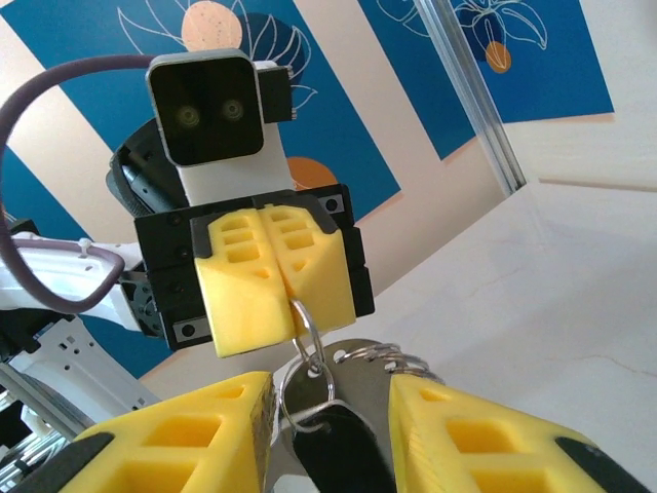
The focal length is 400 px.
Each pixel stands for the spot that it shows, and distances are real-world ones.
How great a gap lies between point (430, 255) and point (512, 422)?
0.855 meters

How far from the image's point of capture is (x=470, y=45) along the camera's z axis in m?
0.778

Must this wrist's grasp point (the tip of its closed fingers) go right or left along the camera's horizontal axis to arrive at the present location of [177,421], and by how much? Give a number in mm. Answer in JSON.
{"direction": "left", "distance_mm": 28}

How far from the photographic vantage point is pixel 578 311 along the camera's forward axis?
0.502 metres

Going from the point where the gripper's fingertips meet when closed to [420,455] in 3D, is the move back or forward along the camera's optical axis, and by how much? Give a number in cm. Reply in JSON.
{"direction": "back", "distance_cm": 2.9}

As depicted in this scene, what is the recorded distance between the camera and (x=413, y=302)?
0.721 meters

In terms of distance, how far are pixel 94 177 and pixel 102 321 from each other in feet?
0.871

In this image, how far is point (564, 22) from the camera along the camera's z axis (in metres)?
0.587

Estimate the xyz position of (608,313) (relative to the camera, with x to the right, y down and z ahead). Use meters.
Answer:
(0.335, 0.080, 0.475)

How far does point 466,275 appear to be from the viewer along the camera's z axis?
69.7 cm

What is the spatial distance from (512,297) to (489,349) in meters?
0.102

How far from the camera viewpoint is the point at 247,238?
141 millimetres

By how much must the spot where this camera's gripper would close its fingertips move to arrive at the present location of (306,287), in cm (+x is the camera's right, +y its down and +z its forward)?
(-0.7, -2.2, 2.2)

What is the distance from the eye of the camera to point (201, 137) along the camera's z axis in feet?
0.566

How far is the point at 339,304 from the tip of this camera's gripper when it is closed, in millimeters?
37

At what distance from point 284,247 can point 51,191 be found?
28.22 inches

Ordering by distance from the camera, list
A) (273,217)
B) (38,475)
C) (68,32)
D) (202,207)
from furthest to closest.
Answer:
(68,32), (202,207), (273,217), (38,475)

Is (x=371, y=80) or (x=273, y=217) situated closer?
(x=273, y=217)

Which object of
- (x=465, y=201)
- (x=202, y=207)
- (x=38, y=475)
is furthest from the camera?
(x=465, y=201)

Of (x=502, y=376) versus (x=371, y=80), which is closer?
(x=502, y=376)

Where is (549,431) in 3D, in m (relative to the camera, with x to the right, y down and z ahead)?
(0.037, 0.030, 0.065)

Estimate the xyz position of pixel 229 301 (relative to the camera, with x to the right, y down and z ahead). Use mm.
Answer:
(-29, 16, 120)

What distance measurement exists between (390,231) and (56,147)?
2.075ft

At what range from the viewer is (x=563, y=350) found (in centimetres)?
46.8

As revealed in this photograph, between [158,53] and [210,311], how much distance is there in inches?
27.61

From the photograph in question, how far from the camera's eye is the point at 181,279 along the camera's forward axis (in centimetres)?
17.9

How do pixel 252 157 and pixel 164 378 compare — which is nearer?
pixel 252 157
